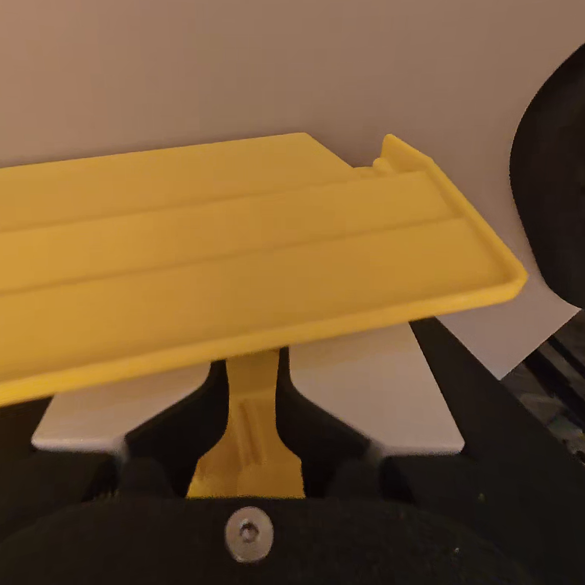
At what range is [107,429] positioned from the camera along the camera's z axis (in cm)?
6.4

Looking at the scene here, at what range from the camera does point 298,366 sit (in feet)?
0.26

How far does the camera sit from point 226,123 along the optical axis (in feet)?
0.46

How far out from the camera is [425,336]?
0.09 meters

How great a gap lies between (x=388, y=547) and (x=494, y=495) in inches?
0.79

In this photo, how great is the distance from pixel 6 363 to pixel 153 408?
0.02 m

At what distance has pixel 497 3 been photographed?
0.459ft

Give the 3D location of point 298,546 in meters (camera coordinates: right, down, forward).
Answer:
(0.000, 0.029, 0.052)

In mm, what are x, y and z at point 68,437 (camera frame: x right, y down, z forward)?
(-34, 22, 63)

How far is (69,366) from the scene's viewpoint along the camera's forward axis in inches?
2.31

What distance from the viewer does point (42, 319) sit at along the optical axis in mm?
65

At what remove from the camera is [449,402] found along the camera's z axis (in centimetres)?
7.5

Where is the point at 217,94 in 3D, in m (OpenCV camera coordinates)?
(-0.026, -0.068, 0.131)

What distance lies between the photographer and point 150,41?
0.12m

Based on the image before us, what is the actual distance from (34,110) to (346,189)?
0.10m
